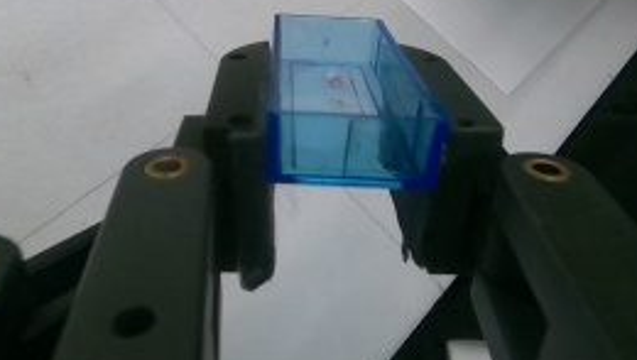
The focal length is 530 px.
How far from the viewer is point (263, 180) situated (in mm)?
87

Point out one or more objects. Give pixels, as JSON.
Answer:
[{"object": "clear blue stamp cap", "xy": [349, 108]}]

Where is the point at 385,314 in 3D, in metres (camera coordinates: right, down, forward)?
(0.023, 0.046, 0.187)

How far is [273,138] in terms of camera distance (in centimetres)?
8.7

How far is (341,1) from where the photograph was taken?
0.239 meters

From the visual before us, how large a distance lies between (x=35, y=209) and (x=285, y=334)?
90 millimetres

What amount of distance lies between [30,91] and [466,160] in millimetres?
159

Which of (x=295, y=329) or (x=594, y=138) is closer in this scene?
(x=295, y=329)

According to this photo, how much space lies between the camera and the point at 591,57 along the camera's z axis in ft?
0.883

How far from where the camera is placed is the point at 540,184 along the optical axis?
7.8 cm

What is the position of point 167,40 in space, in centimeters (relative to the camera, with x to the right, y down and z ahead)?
(-6.0, -5.6, 20.5)

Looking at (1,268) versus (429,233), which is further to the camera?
(429,233)

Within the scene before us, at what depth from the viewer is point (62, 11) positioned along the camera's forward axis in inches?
7.78

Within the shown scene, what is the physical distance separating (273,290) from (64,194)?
0.076 m

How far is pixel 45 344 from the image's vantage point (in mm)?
65

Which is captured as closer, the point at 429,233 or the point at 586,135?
the point at 429,233

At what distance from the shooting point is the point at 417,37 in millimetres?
242

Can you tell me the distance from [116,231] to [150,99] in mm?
139
